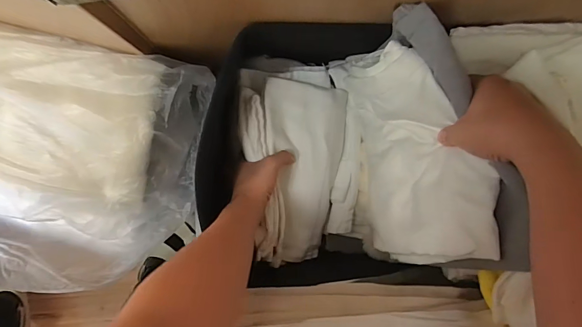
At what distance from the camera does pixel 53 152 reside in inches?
17.96

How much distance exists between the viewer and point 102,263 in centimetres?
48.2

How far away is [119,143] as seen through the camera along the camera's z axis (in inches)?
17.50

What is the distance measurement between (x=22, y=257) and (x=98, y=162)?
0.515 feet

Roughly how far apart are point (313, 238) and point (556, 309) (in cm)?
33.2

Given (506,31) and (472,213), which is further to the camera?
(506,31)

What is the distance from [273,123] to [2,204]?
0.346m

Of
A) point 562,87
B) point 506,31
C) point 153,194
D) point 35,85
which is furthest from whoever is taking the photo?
point 153,194

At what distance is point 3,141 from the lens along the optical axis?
44.9 cm

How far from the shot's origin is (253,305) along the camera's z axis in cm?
37.3

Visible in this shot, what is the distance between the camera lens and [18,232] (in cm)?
49.6

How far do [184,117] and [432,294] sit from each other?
1.248 feet

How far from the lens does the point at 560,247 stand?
239 millimetres

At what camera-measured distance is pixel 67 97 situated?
1.436ft

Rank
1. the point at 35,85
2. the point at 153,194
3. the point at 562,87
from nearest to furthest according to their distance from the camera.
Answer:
the point at 562,87 → the point at 35,85 → the point at 153,194

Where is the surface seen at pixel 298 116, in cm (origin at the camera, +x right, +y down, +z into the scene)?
(1.0, -6.5, 50.9)

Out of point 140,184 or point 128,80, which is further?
point 140,184

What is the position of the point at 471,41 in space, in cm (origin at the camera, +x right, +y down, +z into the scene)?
(18.7, -12.6, 38.3)

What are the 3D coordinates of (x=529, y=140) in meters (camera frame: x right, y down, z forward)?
(0.174, -0.017, 0.272)

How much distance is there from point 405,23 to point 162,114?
0.952ft

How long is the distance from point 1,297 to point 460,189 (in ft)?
3.468

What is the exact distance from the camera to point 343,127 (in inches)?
21.07

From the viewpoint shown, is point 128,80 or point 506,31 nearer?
point 506,31
